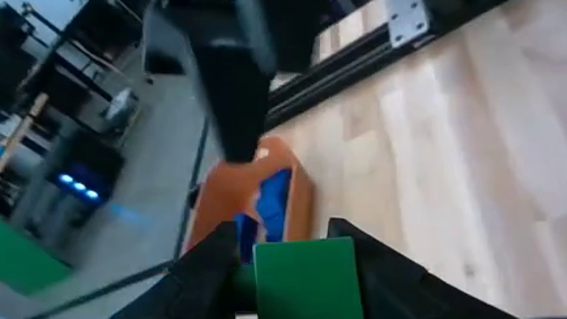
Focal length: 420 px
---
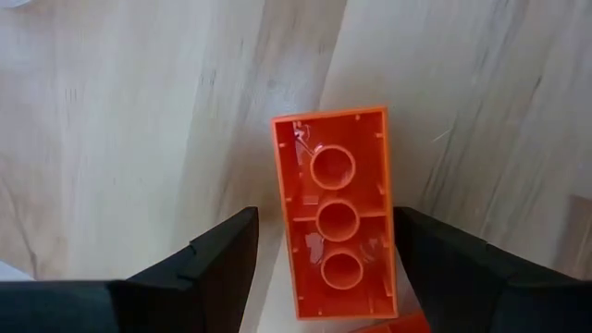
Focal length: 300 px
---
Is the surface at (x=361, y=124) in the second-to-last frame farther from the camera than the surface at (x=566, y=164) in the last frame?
Yes

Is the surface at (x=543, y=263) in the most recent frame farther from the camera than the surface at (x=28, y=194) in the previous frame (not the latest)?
No

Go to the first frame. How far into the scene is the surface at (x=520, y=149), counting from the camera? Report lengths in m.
0.41 m

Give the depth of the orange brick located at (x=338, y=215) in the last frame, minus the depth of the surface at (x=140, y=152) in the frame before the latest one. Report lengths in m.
-3.60 m

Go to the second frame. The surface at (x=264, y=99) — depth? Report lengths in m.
0.10 m

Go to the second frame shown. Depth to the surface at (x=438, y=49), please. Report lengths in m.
0.09 m

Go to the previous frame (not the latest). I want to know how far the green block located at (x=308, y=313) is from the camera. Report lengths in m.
0.08 m

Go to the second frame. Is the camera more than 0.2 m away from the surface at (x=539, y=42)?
No

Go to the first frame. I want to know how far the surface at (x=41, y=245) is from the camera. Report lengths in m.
3.22 m

